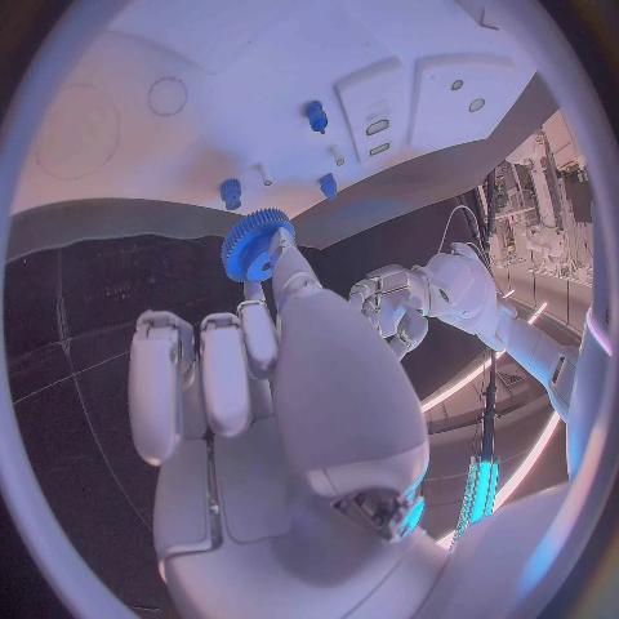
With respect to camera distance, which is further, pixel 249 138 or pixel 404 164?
pixel 404 164

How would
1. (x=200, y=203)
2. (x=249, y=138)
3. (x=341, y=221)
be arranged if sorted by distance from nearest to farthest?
(x=249, y=138) < (x=200, y=203) < (x=341, y=221)

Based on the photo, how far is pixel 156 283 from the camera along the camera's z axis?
0.534 meters

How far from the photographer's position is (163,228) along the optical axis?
0.551 feet

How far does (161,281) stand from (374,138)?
769mm

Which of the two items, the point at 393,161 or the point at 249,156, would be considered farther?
the point at 393,161

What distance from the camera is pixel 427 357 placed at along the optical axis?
1048 mm

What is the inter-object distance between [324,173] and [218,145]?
0.453 feet

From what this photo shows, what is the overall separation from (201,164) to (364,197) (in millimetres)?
307

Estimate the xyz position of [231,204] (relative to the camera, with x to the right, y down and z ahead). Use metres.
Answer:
(-0.073, -0.085, 0.155)

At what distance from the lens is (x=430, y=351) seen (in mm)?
1038

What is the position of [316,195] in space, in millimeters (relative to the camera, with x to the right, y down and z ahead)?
(21, -144, 253)

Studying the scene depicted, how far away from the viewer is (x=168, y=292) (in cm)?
58.5

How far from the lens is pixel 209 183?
141 millimetres

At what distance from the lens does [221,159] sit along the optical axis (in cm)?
11.9

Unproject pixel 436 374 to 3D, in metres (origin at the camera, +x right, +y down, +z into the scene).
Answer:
(1.018, 0.404, 1.060)

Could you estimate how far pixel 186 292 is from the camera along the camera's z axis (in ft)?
2.158

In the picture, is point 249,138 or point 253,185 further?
point 253,185

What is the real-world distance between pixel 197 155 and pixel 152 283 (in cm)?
64.8

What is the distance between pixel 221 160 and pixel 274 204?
122 millimetres

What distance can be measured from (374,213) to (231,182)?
1.405 feet

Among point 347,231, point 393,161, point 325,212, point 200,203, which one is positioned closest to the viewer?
point 200,203

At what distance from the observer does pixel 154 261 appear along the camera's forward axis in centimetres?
51.4
